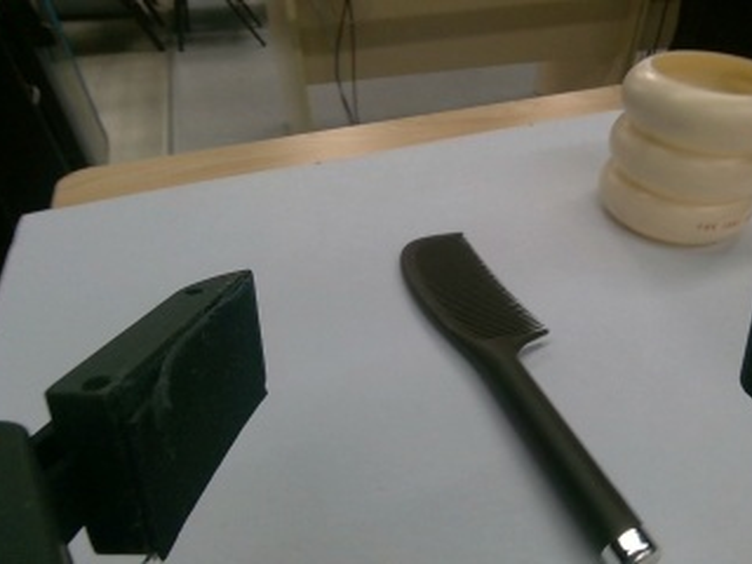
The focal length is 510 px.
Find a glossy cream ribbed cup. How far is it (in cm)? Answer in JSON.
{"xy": [706, 123], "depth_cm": 28.0}
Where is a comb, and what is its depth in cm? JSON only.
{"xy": [468, 304], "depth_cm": 27.8}
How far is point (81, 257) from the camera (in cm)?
30.9
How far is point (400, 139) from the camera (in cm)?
48.3
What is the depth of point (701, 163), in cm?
29.7
